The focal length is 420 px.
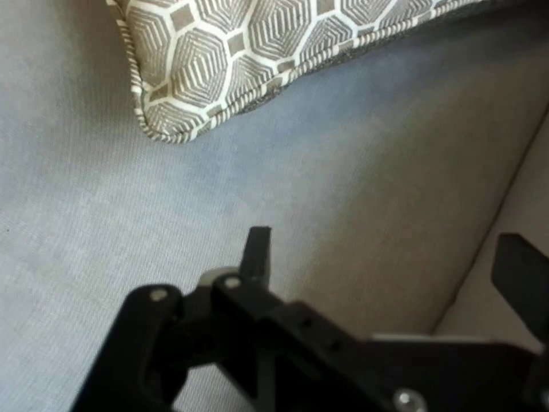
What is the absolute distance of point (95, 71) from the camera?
34.8 centimetres

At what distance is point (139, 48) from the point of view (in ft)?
0.904

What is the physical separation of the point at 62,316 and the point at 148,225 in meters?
0.092

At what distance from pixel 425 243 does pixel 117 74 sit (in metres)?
0.294

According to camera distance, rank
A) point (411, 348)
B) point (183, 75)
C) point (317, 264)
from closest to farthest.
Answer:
point (411, 348), point (183, 75), point (317, 264)

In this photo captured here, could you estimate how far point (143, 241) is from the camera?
13.29 inches

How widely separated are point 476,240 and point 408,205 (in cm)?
6.9

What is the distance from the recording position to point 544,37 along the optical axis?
1.299 ft

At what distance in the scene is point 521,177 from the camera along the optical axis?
0.360 m

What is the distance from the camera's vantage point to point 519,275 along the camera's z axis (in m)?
0.138

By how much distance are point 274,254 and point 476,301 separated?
16.3 cm

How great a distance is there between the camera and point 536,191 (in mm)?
328

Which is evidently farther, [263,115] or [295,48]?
[263,115]

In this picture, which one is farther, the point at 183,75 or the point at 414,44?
the point at 414,44

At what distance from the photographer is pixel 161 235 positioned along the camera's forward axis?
33.9 centimetres

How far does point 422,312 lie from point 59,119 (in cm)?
33.4

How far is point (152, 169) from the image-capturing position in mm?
344

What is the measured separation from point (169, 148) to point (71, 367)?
18.2cm

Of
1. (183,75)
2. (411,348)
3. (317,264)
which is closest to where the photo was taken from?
(411,348)

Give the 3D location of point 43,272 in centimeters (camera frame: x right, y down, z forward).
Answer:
(-17.6, 5.1, 32.9)

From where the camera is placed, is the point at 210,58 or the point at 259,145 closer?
the point at 210,58

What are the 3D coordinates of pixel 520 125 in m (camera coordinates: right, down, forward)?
(0.230, -0.075, 0.381)

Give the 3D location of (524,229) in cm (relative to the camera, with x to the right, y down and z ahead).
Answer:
(19.4, 1.8, 31.6)
